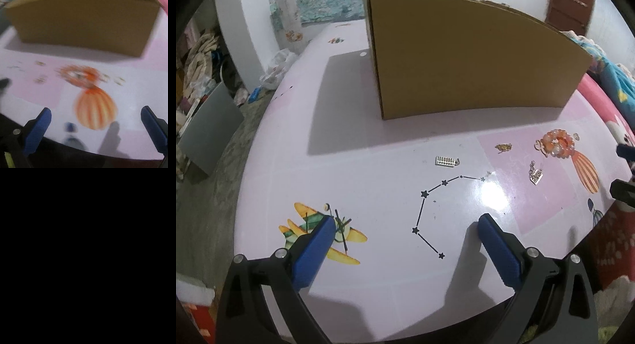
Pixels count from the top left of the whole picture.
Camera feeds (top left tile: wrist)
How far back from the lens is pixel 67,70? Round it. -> 19 centimetres
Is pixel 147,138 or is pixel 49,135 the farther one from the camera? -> pixel 49,135
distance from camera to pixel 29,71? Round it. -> 20 centimetres
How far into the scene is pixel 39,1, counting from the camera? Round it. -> 13 centimetres
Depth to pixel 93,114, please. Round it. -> 15 centimetres
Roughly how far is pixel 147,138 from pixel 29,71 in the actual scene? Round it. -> 23 centimetres
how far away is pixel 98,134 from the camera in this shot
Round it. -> 14 centimetres
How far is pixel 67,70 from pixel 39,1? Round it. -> 13 centimetres
